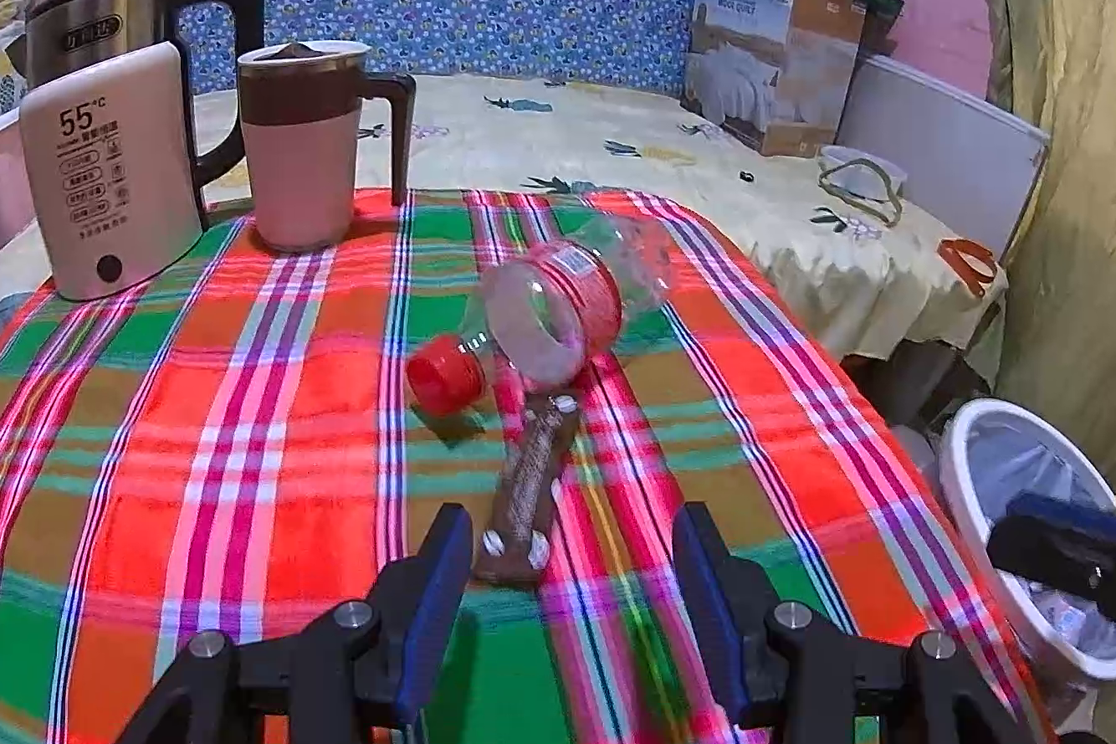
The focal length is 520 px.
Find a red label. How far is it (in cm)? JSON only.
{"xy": [575, 272], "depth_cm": 21.4}
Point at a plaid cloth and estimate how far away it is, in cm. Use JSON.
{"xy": [207, 446], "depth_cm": 17.6}
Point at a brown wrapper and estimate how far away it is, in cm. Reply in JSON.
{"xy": [514, 544], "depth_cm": 16.5}
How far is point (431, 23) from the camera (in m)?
1.05
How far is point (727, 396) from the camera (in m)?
0.25
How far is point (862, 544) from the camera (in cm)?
19.3
